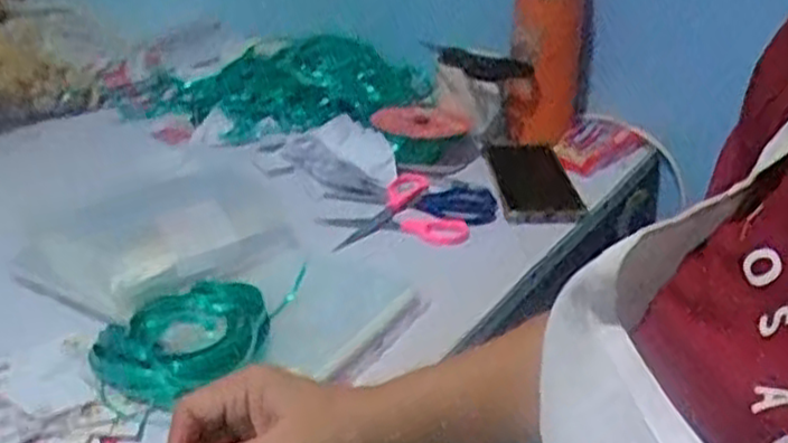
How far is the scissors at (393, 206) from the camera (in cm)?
76.5
